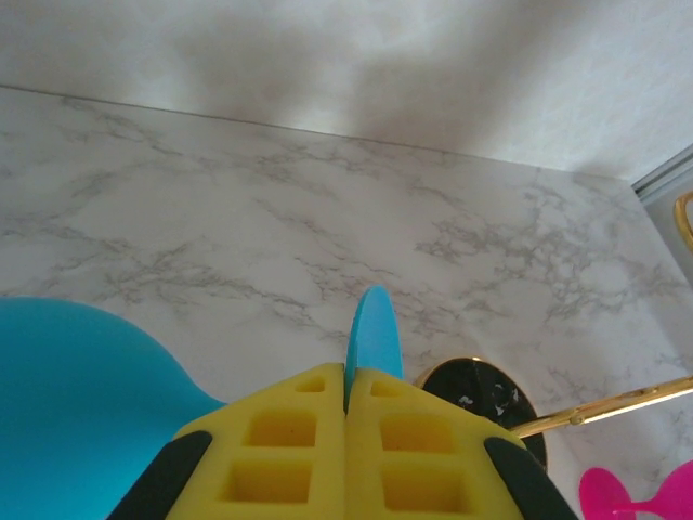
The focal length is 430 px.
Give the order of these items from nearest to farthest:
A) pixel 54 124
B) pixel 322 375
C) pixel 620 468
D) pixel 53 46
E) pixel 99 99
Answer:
1. pixel 322 375
2. pixel 53 46
3. pixel 54 124
4. pixel 99 99
5. pixel 620 468

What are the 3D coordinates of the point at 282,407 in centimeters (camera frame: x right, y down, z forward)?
(-1.1, 2.5, 7.2)

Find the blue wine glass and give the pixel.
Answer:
(374, 326)

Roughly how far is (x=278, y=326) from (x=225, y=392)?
0.08 m

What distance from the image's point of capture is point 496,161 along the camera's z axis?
0.67 metres

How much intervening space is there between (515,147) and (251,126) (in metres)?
0.41

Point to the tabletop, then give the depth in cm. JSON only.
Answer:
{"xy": [272, 217], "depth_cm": 45.6}

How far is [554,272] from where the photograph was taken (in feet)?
1.96

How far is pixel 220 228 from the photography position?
42.5 cm

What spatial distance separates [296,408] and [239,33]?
0.42 metres

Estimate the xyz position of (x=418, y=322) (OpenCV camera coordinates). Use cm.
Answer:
(8.0, 7.0, 46.4)

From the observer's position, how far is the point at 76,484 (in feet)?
0.38

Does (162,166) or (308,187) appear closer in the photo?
(162,166)

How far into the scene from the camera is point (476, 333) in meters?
0.49

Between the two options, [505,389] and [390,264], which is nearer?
[505,389]

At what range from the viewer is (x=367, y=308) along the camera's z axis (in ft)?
0.35

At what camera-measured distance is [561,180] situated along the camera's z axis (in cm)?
72.6

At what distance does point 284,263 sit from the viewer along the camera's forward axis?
43.4 centimetres

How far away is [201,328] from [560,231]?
0.55 meters
